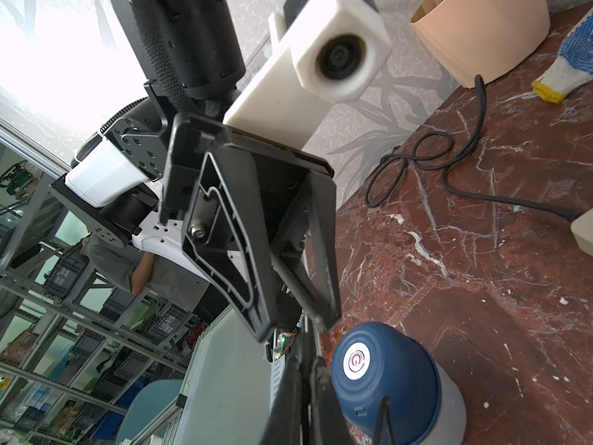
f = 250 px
**Question:** What depth does the camera see pixel (x=553, y=66) at in centimeters?
**Answer:** 37.5 centimeters.

**Question:** Say the depth of pixel (x=222, y=332). Use centimeters.
**Answer:** 82.7 centimeters.

**Question:** What's the 3D distance pixel (x=553, y=66) to pixel (x=10, y=49) in centimeters?
**Answer:** 107.4 centimeters.

